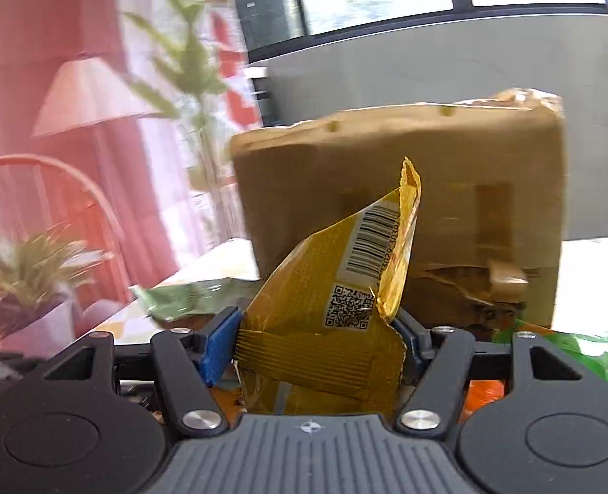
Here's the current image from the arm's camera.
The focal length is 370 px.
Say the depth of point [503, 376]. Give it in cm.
I'd estimate 8.2 cm.
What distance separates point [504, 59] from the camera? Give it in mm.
About 1182 mm.
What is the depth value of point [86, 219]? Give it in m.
Roughly 0.542 m from the viewpoint.
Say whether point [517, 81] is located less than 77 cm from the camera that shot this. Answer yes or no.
No.
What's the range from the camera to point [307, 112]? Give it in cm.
That's 156.9 cm.
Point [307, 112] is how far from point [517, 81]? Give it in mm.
I'd say 920 mm.
